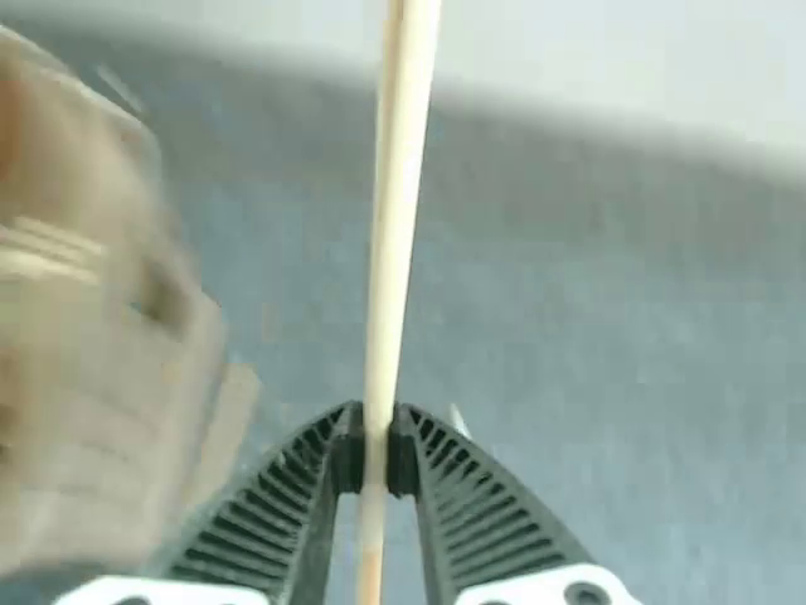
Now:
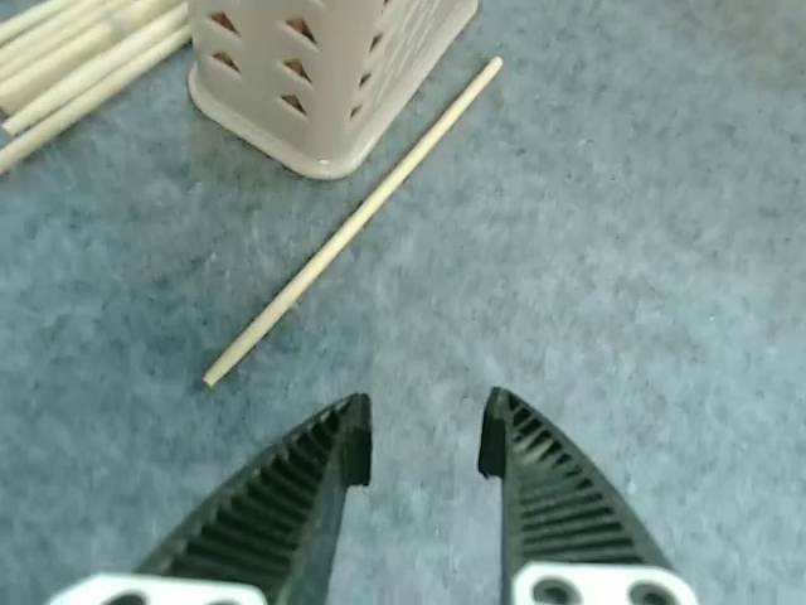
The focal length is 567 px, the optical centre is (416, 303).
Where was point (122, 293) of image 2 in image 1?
out of view
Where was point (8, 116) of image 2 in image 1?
out of view
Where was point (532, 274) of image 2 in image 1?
hidden
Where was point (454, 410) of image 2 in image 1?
out of view
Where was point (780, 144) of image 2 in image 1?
[493, 299]
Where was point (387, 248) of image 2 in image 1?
hidden
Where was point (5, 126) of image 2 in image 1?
out of view
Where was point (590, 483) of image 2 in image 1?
on the gripper
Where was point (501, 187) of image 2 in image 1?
hidden
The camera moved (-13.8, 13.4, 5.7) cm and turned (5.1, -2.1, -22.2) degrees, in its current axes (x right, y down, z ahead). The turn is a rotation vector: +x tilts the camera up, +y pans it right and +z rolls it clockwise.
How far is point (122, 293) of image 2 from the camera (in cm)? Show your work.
In image 1: out of view, so can't triangulate
Estimated depth ≈ 18.3 cm
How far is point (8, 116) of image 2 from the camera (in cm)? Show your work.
In image 1: out of view, so can't triangulate
Estimated depth ≈ 19.6 cm
